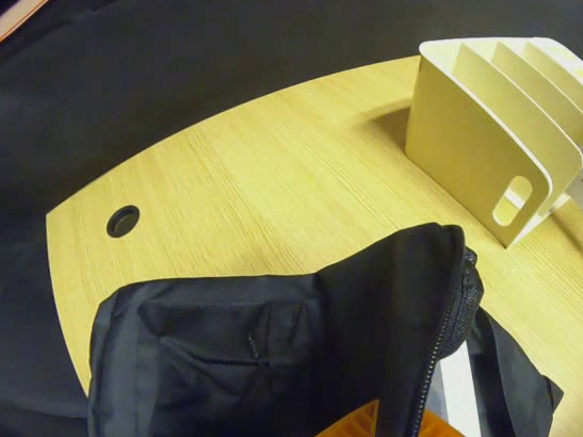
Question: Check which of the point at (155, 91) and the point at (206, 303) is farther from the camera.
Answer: The point at (155, 91).

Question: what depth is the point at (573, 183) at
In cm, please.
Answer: Approximately 31.6 cm.

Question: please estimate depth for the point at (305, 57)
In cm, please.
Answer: Approximately 55.1 cm.

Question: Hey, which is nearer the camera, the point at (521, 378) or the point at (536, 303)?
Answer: The point at (521, 378).

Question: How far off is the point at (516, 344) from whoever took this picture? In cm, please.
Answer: Approximately 23.8 cm.

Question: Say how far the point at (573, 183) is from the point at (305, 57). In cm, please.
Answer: Approximately 48.5 cm.

